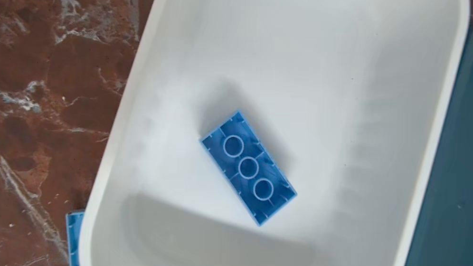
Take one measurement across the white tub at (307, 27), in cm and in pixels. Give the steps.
Real size ≈ 16.2 cm
Edges: (130, 75), (429, 169)
Apparent size = √((429 − 130)² + (169 − 75)²) = 313 px
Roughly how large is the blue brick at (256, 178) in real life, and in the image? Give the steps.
Real size ≈ 6.2 cm
Edges: (219, 125), (278, 210)
Apparent size = √((278 − 219)² + (210 − 125)²) = 103 px
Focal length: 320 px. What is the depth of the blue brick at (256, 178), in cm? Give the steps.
Depth = focal length × real size ÷ apparent size = 320 × 6.2 ÷ 103 = 19.3 cm
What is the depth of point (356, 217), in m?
0.199
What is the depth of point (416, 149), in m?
0.176
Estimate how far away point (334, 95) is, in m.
0.230
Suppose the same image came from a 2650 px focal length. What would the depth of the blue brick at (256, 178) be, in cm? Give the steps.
Depth = focal length × real size ÷ apparent size = 2650 × 6.2 ÷ 103 = 159.5 cm
